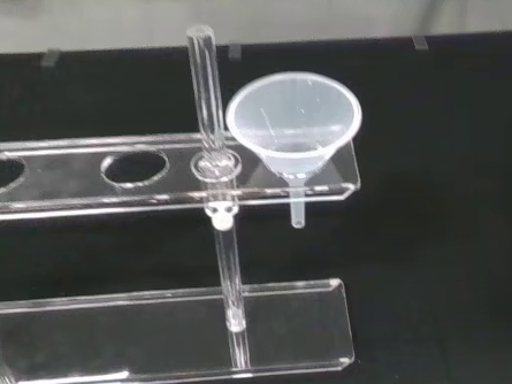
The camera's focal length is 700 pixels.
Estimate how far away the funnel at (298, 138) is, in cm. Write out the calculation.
True size ≈ 7.9 cm
Edges: (263, 163), (357, 100)
Size in pixels = √((357 - 263)² + (163 - 100)²) = 113 px
Depth = focal length × true size / size in pixels = 700 × 7.9 / 113 = 48.9 cm
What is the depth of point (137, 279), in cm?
66.6
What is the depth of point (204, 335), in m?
0.611
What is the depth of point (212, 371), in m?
0.581
